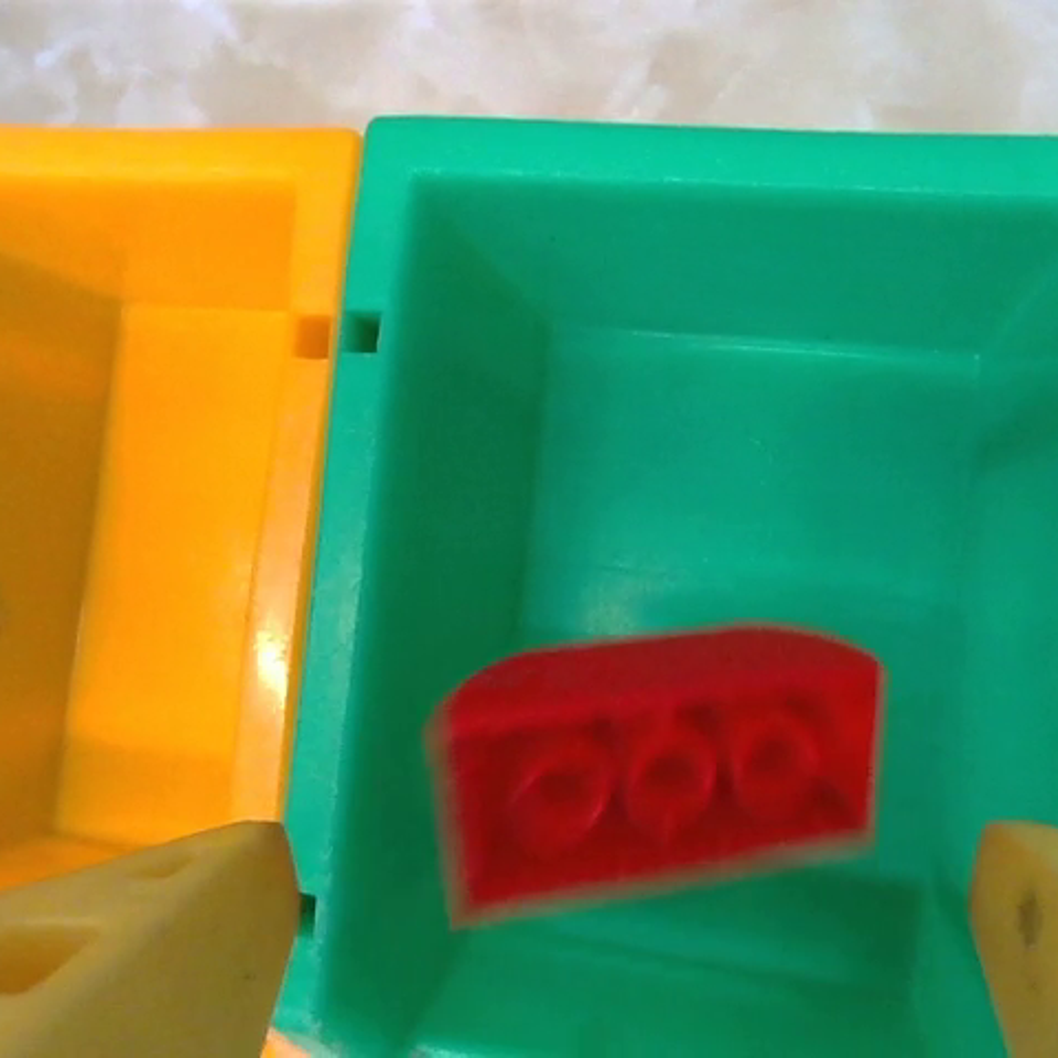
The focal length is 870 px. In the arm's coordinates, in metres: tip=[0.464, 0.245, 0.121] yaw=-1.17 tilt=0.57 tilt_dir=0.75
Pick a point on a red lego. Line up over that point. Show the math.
Red lego: at (662, 761)
Spot straight below the gripper: (681, 798)
Error right in the picture ≈ -0.003 m
Error up in the picture ≈ 0.006 m
Picture right, in the arm's axes = (cos(yaw), sin(yaw)) = (cos(-1.17), sin(-1.17)) = (0.390, -0.921)
Picture up, in the arm's axes = (-sin(yaw), cos(yaw)) = (0.921, 0.390)
Move = error right × picture right + error up × picture up = -0.003 × (0.390, -0.921) + 0.006 × (0.921, 0.390) = (0.004, 0.005) m
Target = tip + move = (0.464, 0.245) + (0.004, 0.005) = (0.468, 0.250) m
Distance to move = √(0.004² + 0.005²) = 0.006 m
Lined up already (within 0.02 m)? 0.006 < 0.02, so yes
